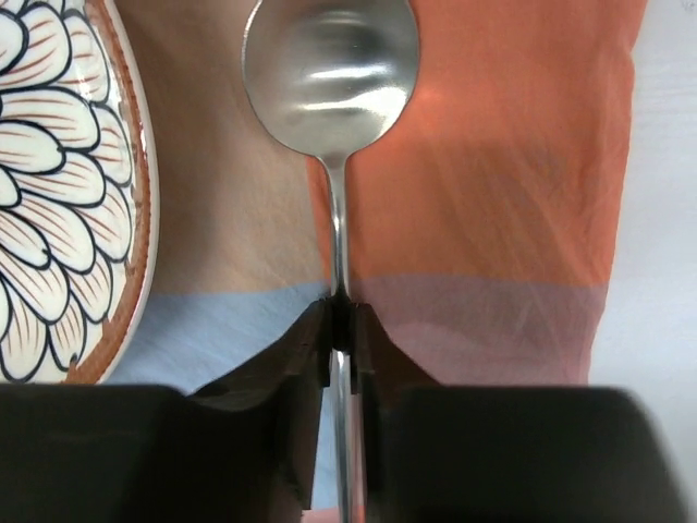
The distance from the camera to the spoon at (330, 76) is 12 cm.
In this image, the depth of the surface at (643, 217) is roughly 14 cm.
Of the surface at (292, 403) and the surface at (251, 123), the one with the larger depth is the surface at (251, 123).
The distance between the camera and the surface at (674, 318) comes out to 15 cm.
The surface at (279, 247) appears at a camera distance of 14 cm.
